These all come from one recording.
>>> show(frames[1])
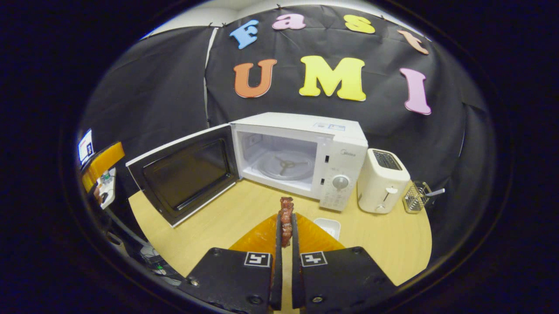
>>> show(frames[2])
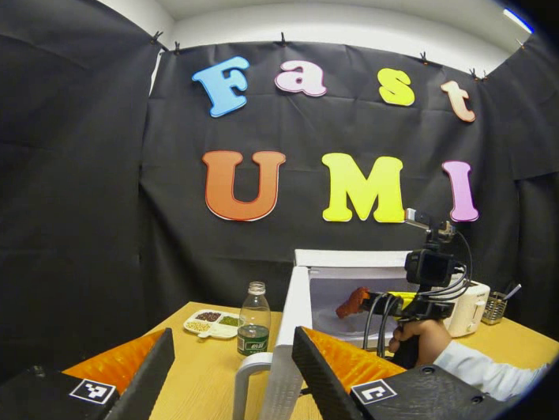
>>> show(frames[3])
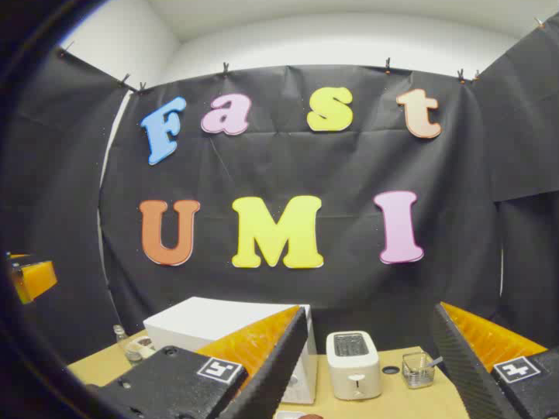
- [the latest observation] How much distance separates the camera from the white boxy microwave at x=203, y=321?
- 24.2 in
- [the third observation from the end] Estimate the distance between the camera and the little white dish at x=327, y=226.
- 12.1 in
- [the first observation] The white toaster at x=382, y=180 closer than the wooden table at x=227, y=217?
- yes
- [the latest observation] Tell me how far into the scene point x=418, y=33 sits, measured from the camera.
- 40.9 in
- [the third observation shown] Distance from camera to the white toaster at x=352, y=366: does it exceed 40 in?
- no
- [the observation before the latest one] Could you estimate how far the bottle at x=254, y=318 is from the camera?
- 15.6 in
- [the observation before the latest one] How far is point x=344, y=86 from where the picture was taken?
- 38.0 in
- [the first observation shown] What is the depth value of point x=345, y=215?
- 14.5 in
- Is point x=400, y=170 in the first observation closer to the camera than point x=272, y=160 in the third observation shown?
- yes
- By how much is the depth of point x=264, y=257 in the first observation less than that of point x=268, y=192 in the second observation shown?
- 33.1 in
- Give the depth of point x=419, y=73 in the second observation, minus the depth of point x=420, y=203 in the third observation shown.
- 5.2 in
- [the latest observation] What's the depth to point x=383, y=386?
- 19.6 in
